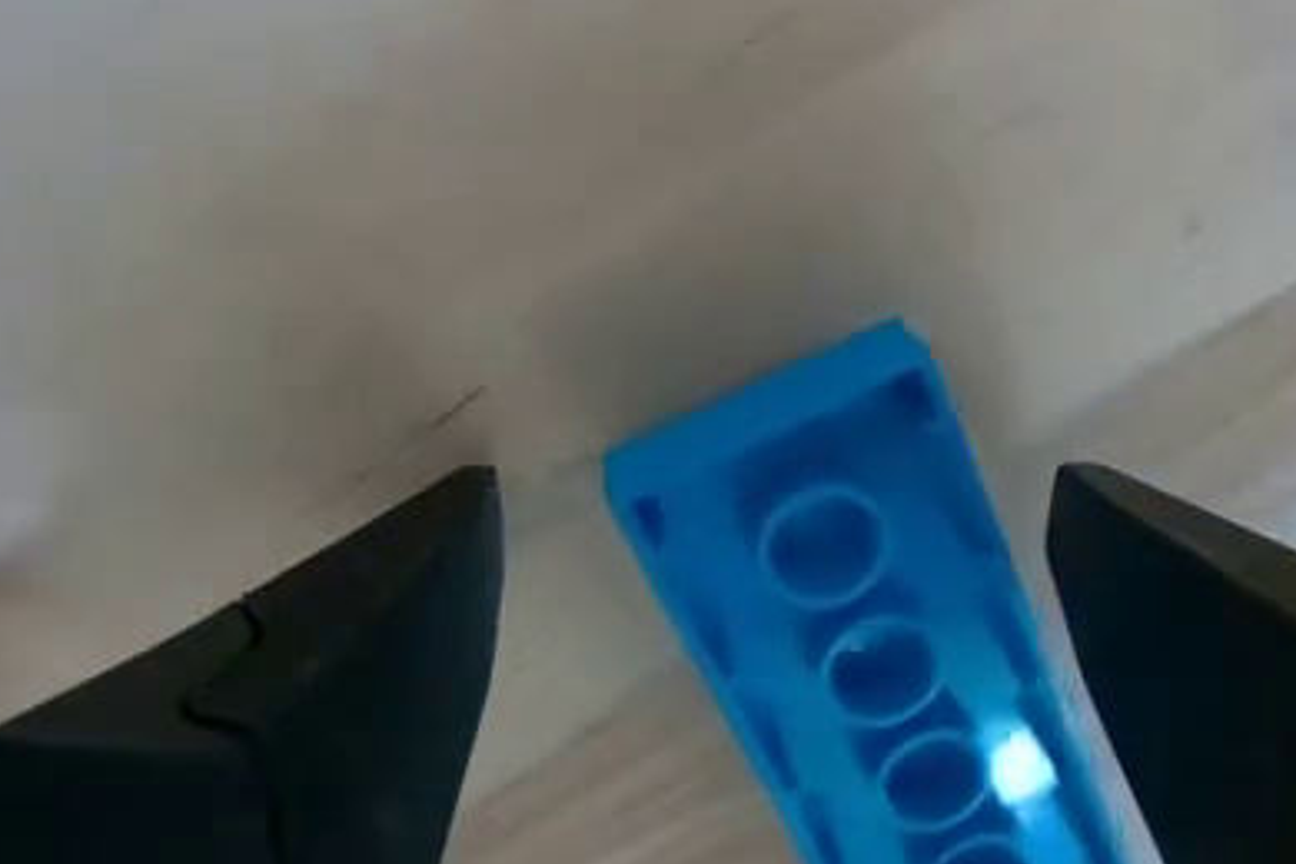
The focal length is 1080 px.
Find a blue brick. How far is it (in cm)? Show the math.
Pixel: (865, 616)
Edge pixels: (735, 731), (1033, 608)
Size in pixels = √((1033 − 735)² + (731 − 608)²) = 322 px
Actual size ≈ 3.3 cm
Distance from the camera = focal length × actual size ÷ size in pixels = 1080 × 3.3 ÷ 322 = 11.1 cm
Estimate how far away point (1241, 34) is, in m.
0.111
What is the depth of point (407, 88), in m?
0.099
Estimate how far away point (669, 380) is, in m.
0.113
